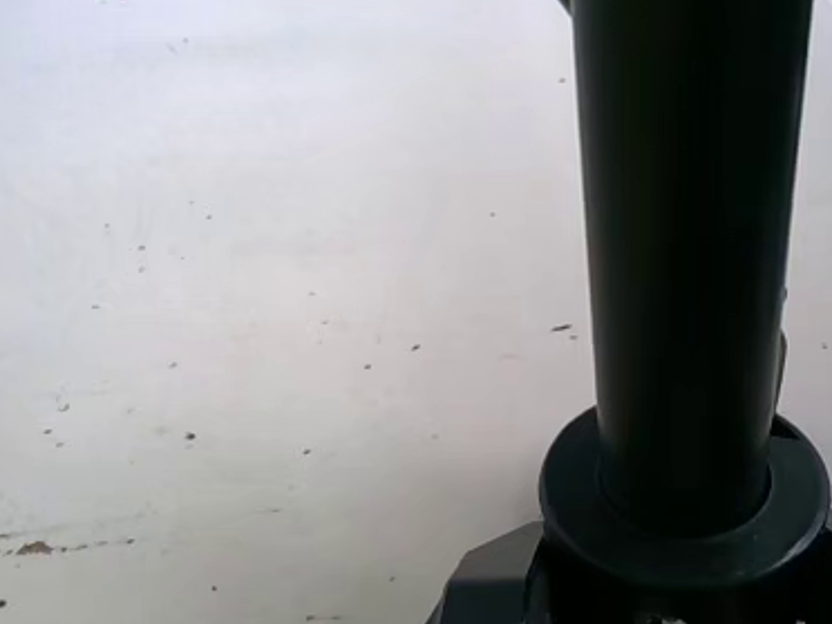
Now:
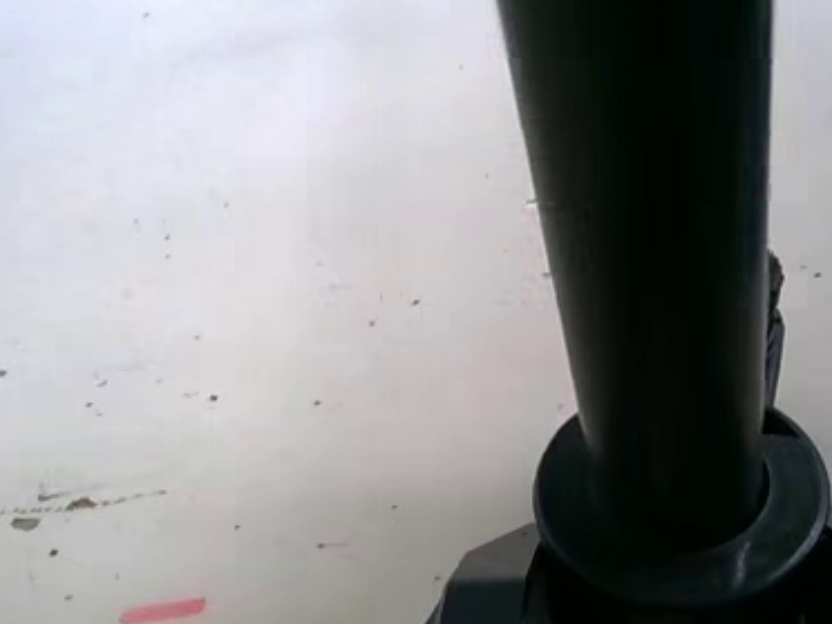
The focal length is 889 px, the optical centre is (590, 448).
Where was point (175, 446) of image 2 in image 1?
[145, 488]
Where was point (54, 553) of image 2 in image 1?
[2, 604]
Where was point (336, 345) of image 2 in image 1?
[328, 388]
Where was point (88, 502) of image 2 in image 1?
[43, 546]
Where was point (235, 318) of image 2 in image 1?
[217, 347]
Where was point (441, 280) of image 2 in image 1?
[444, 325]
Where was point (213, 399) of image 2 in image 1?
[190, 437]
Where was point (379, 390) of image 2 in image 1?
[375, 443]
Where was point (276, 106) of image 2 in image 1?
[266, 113]
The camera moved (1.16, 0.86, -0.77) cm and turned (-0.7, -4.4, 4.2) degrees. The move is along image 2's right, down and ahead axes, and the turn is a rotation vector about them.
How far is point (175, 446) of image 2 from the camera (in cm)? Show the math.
Same point in image 1: (145, 488)
Lens distortion: small
With the camera's turn undone = (145, 488) rotated by (0.7, 4.4, -4.2) degrees = (231, 505)
Shift in y = 505 - 446 = 59 px
Pixels from centre = 505 - 448 = 57 px
Depth = (focal length · move down - pixels from centre · move ahead) / shift = (889 · 0.86 - 57 · (-0.77)) / 59 = (764.54 - (-43.89)) / 59 = 808.43 / 59 = 13.7 cm
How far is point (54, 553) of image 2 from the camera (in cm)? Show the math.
Same point in image 1: (2, 604)
Lens distortion: small
With the camera's turn undone = (2, 604) rotated by (0.7, 4.4, -4.2) degrees = (108, 624)
Shift in y = 624 - 553 = 71 px
Pixels from centre = 624 - 448 = 176 px
Depth = (focal length · move down - pixels from centre · move ahead) / shift = (889 · 0.86 - 176 · (-0.77)) / 71 = (764.54 - (-135.52)) / 71 = 900.06 / 71 = 12.7 cm
